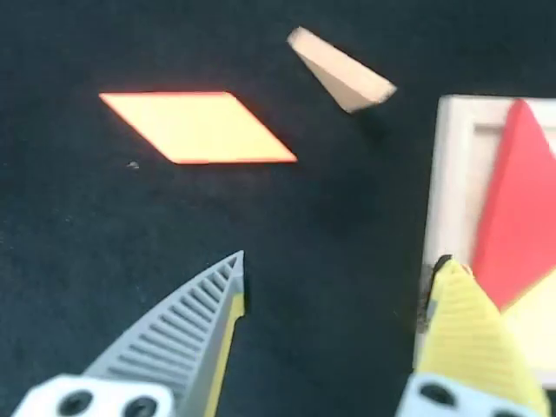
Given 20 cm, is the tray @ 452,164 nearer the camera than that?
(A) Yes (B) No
A
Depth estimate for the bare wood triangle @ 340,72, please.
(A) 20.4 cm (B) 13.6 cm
B
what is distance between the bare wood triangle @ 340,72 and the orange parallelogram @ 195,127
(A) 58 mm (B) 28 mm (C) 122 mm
A
